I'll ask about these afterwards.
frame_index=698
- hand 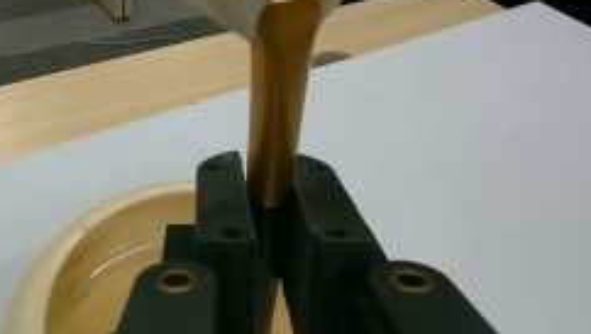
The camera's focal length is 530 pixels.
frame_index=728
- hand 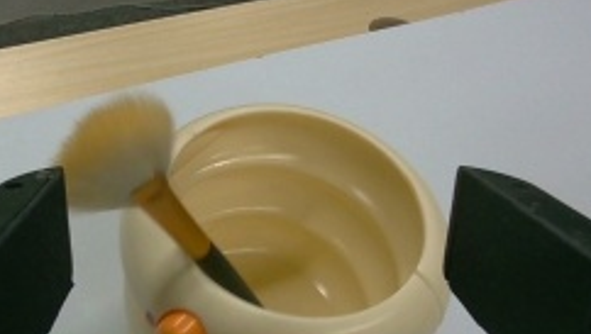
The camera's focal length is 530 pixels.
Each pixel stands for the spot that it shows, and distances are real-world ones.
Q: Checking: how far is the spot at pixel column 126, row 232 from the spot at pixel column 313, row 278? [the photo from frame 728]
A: 0.113 meters
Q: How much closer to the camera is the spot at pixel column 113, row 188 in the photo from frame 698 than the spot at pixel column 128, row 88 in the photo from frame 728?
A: 0.053 meters
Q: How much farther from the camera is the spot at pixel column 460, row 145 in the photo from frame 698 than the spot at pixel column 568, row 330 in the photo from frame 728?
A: 0.287 meters
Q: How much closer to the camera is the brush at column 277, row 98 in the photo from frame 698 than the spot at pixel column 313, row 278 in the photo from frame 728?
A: 0.155 meters
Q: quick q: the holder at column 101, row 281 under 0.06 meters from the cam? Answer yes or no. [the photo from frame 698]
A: No
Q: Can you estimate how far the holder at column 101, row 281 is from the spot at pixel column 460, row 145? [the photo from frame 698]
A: 0.272 meters
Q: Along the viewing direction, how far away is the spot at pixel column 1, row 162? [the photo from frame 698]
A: 0.273 meters
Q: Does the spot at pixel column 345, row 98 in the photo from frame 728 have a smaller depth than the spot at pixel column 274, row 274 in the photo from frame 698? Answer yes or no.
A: No
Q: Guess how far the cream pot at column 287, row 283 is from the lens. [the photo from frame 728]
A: 0.242 meters
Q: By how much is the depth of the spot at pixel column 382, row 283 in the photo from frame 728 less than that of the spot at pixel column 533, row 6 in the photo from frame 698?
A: 0.341 meters
